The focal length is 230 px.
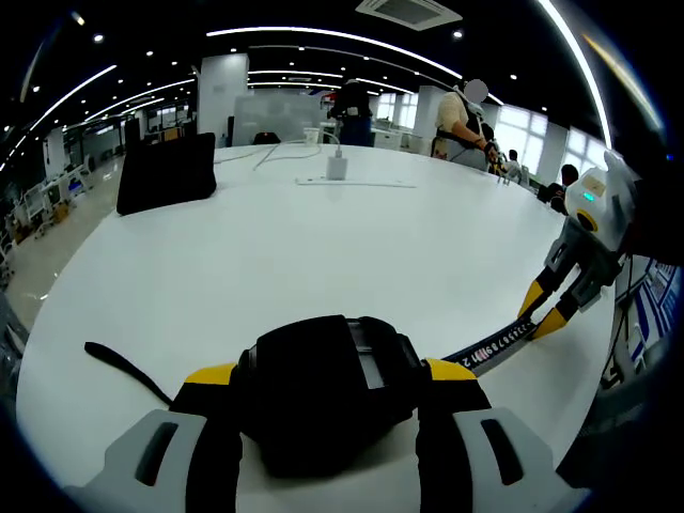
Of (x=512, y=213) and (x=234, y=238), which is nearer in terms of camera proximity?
(x=234, y=238)

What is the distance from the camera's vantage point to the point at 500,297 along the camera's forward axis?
23.0cm

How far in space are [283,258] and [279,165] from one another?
433 millimetres

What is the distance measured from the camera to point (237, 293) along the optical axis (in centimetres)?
19.8

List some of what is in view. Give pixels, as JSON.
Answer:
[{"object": "black case", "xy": [327, 385]}]

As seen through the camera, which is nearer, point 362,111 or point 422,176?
point 422,176

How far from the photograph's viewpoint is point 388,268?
0.834 ft

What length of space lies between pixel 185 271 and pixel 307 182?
0.328 meters

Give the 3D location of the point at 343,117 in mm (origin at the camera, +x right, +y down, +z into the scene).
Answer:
(84, -1794, 2438)

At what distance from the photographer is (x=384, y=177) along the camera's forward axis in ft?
1.852

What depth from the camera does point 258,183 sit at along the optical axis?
1.453ft

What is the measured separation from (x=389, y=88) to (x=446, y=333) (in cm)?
703.7

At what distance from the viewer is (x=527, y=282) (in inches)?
10.24

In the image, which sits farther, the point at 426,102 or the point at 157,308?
the point at 426,102

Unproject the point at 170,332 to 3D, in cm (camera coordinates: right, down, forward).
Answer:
(-14.2, 6.2, 14.7)

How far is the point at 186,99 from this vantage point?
3.179 meters

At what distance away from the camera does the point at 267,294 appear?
202mm

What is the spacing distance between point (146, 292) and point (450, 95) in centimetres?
176.9
